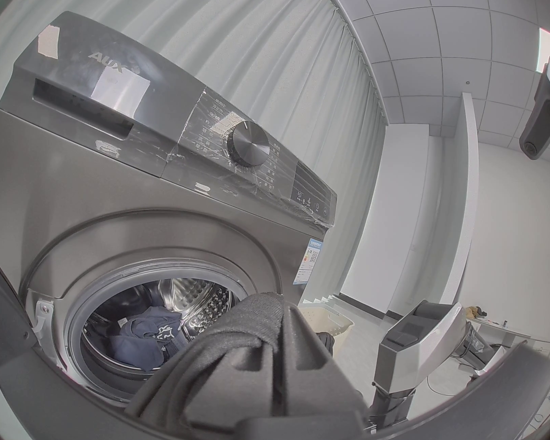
the surface at (206, 307) distance from the surface at (340, 175) - 151.9 centimeters
the surface at (206, 307) camera depth - 55.9 centimeters
camera-to-surface at (114, 195) distance - 13.6 centimeters
greater camera distance (the surface at (245, 152), the surface at (308, 143)) - the surface at (308, 143)
